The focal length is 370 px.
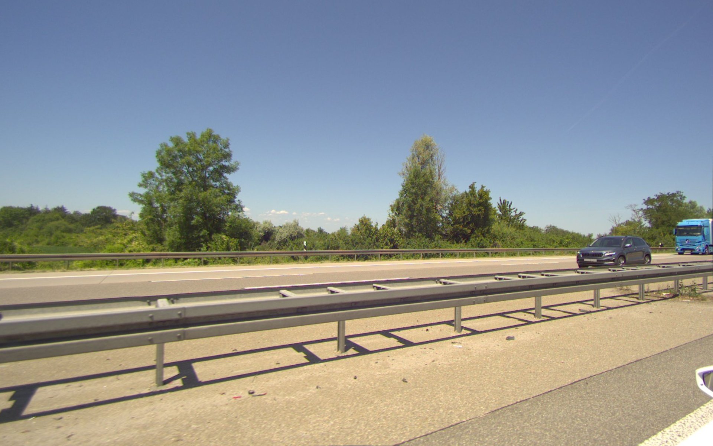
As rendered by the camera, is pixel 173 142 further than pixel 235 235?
No

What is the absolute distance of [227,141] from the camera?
91.4ft

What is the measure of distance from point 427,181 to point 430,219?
3932 millimetres

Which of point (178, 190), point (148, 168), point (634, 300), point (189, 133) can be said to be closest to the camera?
point (634, 300)

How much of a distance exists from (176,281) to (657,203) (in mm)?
82697

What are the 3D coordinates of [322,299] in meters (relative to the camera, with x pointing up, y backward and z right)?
(-0.76, -3.95, -0.40)

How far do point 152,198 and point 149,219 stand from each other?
164cm

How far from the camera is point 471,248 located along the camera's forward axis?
31.3 m

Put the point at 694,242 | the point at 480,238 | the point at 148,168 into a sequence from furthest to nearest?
the point at 694,242 > the point at 480,238 > the point at 148,168

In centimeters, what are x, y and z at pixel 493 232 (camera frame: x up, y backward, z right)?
(-76, -4140, 1519)

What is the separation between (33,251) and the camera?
1659 cm

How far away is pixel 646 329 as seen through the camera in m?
5.63

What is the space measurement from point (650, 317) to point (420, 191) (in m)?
26.7

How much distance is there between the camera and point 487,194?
3570cm

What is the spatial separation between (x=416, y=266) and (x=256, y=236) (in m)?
15.9

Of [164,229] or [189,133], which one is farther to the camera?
[189,133]

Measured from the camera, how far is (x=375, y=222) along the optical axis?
1243 inches

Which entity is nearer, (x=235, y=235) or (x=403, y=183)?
(x=235, y=235)

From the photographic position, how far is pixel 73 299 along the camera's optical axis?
8.07 metres

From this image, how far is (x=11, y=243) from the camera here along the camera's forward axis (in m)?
19.2

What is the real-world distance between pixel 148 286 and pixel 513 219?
150 feet

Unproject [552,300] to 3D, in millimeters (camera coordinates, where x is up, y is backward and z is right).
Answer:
(-1582, -8005, 4230)

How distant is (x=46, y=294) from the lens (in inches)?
352
